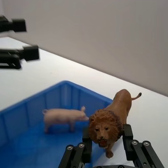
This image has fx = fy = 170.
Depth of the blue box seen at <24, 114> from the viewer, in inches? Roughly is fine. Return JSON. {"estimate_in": 13}
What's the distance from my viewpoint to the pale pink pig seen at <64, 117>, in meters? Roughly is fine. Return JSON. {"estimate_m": 0.34}
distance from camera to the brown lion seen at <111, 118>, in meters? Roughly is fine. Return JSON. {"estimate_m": 0.16}
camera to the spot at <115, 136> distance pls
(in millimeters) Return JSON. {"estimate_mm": 151}
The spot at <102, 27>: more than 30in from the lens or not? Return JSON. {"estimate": false}
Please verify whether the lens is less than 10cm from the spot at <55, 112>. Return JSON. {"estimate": false}
